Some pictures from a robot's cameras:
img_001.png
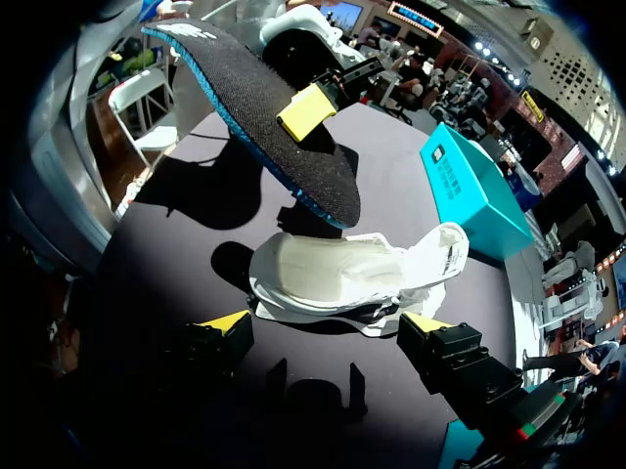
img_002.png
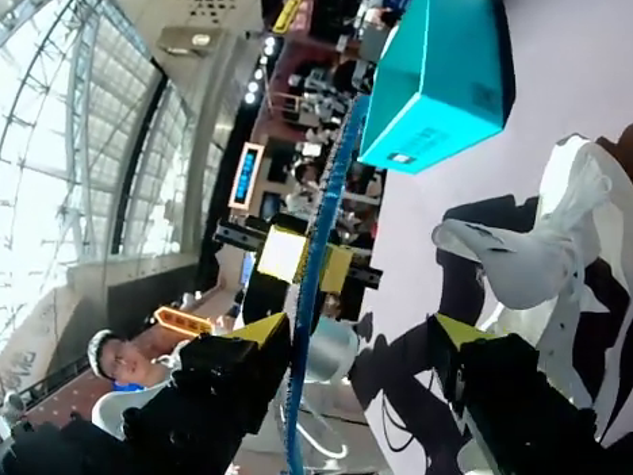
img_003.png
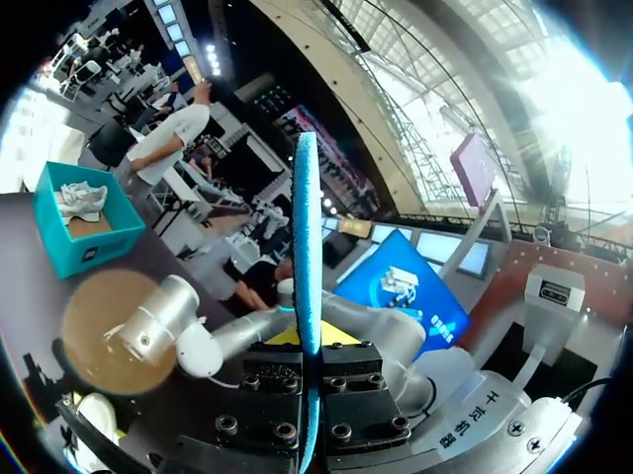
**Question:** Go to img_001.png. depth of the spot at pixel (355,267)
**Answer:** 8.9 inches.

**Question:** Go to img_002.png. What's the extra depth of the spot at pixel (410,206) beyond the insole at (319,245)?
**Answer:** 22.1 inches.

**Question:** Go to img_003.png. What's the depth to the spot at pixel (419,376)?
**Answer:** 14.0 inches.

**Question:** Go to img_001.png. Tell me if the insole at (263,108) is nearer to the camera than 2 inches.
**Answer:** No.

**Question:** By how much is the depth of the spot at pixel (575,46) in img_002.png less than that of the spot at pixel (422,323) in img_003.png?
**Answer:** 45.0 inches.

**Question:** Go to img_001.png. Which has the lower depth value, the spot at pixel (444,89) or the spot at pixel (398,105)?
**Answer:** The spot at pixel (398,105).

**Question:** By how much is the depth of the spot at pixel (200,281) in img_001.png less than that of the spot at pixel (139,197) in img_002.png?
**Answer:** 201.8 inches.

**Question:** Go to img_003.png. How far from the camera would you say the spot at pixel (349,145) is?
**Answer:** 199.8 inches.

